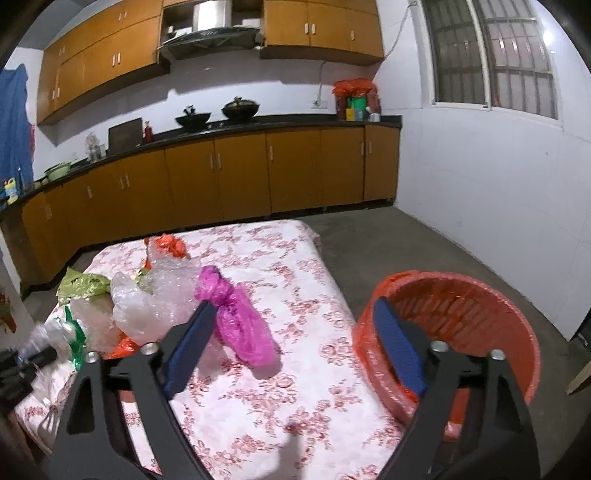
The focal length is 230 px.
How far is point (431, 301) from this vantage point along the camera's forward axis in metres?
0.334

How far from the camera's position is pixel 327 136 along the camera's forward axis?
1.618m

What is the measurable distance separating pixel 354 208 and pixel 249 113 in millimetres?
1236

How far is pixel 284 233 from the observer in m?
0.488

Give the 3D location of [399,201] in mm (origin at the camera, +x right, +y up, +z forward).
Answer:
(979, 360, 1948)

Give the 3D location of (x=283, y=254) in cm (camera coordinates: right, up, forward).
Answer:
(-2.1, -2.6, 41.6)

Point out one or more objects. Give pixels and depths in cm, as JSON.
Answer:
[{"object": "flowered tablecloth", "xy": [296, 369], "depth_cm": 20.8}, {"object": "pink bag", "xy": [240, 317], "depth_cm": 21.9}, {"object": "orange basket", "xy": [461, 313], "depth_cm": 31.4}]

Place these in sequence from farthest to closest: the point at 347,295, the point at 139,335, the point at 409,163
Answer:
the point at 409,163 > the point at 347,295 > the point at 139,335

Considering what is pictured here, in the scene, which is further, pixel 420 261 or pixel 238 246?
pixel 420 261

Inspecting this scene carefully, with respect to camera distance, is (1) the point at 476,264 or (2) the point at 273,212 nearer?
(1) the point at 476,264

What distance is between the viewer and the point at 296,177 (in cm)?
171.1

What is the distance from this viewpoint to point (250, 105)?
1546 millimetres

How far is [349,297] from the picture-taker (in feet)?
3.358

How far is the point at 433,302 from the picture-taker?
0.334 meters

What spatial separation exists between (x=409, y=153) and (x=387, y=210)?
563 millimetres

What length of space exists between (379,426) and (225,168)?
1.674m

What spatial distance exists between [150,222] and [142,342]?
173.9 centimetres

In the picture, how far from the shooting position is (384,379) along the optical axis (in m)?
0.178
